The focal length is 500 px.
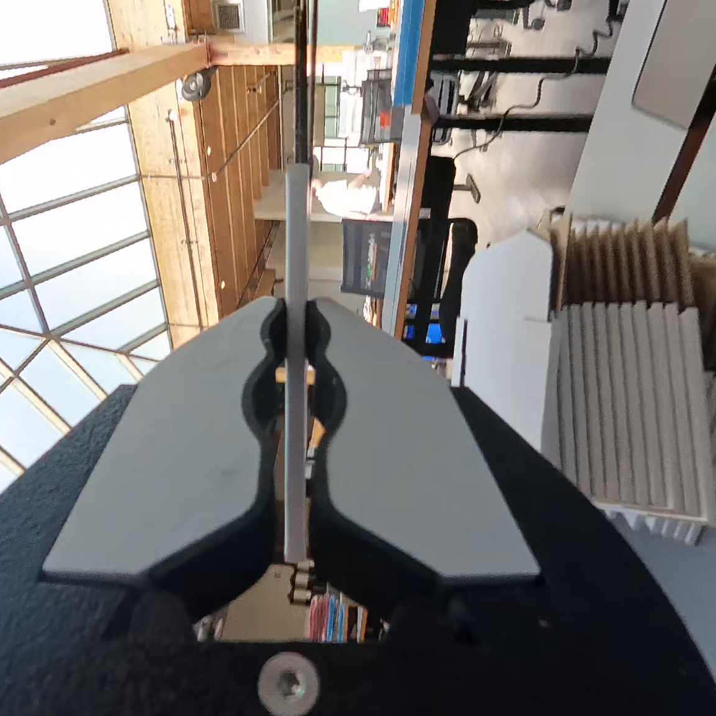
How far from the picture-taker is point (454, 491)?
0.252 feet

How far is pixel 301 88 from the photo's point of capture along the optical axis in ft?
0.583

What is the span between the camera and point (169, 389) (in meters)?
0.089

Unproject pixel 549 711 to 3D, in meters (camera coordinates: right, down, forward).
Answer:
(0.017, 0.033, 0.051)

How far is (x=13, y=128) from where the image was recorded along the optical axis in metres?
2.492

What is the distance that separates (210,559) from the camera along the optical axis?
0.065m

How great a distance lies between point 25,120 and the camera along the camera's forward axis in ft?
8.441

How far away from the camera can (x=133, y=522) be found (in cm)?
6.6

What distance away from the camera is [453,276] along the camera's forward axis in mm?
2317

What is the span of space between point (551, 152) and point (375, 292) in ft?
3.745

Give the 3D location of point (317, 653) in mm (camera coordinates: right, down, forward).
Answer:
(-5, 31, 53)

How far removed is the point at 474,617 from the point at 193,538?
0.036m

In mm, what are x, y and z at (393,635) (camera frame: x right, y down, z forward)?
(3, 31, 58)

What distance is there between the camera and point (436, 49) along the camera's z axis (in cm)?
147.4
